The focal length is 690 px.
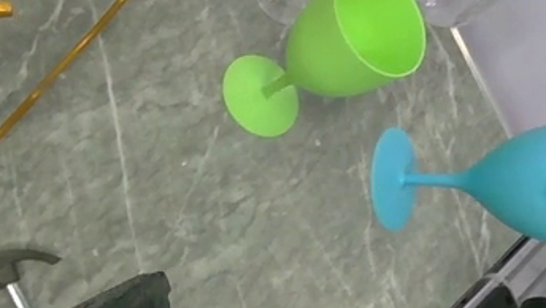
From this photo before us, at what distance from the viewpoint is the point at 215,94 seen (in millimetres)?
596

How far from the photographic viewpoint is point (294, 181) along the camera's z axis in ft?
2.012

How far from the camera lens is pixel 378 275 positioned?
0.633 metres

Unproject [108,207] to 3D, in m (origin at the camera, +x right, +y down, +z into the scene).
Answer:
(-0.116, 0.040, 0.522)

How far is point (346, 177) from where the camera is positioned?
2.116 feet

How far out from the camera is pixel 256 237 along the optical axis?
0.578m

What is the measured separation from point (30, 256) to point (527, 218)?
32.2 cm

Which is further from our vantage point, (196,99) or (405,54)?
(196,99)

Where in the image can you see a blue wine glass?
(516, 183)

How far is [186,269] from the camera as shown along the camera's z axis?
1.767 feet

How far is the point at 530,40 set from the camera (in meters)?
0.777

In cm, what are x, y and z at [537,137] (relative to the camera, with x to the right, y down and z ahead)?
(16.4, -1.1, 40.7)

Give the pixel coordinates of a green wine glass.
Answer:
(349,40)

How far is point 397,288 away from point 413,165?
131mm

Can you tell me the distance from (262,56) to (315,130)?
0.081 meters

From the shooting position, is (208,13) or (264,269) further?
(208,13)

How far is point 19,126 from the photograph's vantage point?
0.508 m

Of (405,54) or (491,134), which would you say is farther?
(491,134)

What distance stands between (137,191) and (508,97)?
487 mm
